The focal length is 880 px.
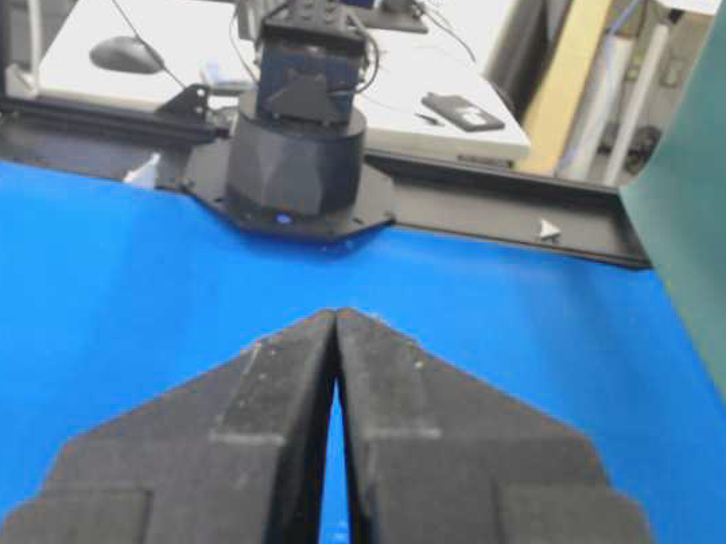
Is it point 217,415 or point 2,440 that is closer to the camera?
point 217,415

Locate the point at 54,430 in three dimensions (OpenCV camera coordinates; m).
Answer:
(-0.184, 0.094, 0.515)

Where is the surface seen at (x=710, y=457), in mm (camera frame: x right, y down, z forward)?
(244, 130, 616)

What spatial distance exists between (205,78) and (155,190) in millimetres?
320

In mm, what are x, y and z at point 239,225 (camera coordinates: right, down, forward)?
(-106, -40, 749)

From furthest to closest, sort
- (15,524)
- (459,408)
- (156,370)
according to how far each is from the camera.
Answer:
(156,370) → (459,408) → (15,524)

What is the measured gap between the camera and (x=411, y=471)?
86 mm

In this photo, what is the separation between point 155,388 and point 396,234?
0.32m

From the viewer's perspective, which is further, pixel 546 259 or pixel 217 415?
pixel 546 259

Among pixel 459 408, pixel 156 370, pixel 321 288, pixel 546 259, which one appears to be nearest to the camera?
pixel 459 408

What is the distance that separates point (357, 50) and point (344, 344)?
0.60 m

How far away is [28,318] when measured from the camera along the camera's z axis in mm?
602

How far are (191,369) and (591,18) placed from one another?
175.3cm

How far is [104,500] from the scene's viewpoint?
0.08 m

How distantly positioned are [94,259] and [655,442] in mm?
442

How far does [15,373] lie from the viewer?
0.55 m

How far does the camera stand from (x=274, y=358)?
0.12 metres

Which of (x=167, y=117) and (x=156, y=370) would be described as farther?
(x=167, y=117)

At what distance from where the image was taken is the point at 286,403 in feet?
0.34

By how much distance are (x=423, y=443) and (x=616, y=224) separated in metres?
0.89

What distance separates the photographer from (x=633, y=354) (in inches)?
28.16

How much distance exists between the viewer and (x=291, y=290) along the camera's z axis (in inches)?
27.62

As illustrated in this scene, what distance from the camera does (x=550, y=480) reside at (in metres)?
0.08
